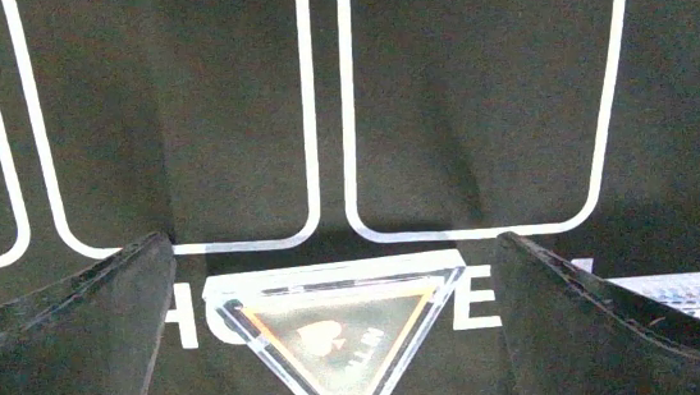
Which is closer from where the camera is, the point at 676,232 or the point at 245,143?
the point at 245,143

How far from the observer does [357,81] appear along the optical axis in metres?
0.14

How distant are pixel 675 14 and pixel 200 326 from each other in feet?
0.51

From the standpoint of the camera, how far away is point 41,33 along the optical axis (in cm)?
12.7

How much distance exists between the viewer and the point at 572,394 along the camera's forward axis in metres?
0.10

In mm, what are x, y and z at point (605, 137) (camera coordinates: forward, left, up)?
(151, -69, 16)

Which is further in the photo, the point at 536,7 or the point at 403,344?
the point at 403,344

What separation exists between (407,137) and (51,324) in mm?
93

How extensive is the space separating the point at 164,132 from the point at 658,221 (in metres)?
0.14

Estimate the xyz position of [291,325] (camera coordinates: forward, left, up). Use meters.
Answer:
(0.154, 0.017, -0.035)

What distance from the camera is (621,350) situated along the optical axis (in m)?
0.08

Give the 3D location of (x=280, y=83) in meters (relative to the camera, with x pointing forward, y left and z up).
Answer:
(0.137, 0.017, 0.029)

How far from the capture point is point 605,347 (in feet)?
0.29

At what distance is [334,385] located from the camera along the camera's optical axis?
163 mm

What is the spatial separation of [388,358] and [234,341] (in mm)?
46

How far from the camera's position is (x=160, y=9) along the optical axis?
128mm

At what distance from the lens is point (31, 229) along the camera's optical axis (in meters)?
0.15

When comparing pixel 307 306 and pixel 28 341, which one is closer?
pixel 28 341

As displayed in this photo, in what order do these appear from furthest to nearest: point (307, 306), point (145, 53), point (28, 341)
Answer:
1. point (307, 306)
2. point (145, 53)
3. point (28, 341)

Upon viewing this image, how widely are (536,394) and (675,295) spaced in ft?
0.23

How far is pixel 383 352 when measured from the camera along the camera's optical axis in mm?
160

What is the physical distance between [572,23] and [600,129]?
0.03m

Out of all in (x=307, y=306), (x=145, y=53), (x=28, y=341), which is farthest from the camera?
(x=307, y=306)
